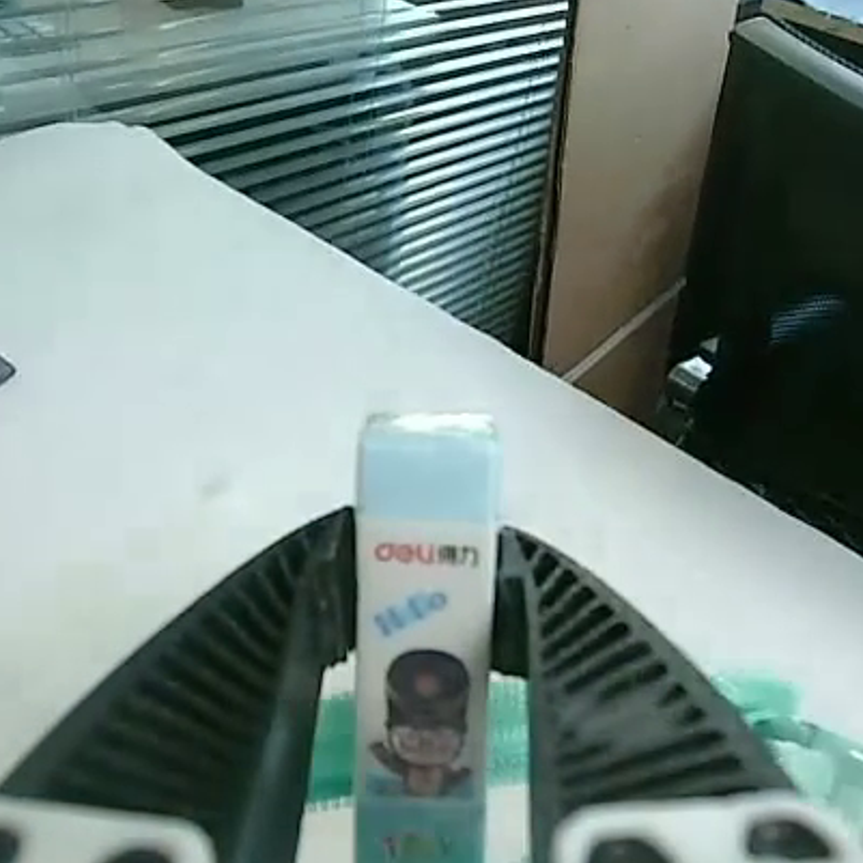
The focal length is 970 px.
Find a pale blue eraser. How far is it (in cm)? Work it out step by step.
Pixel: (427, 627)
Edges: (356, 658), (489, 660)
Span in the image = √((489 - 356)² + (660 - 658)²) = 133 px
Real span ≈ 1.8 cm
Distance = focal length · real span / span in the image = 970 · 1.8 / 133 = 13.1 cm
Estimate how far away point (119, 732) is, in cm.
8.8
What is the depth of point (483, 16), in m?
1.11
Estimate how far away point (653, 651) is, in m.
0.10
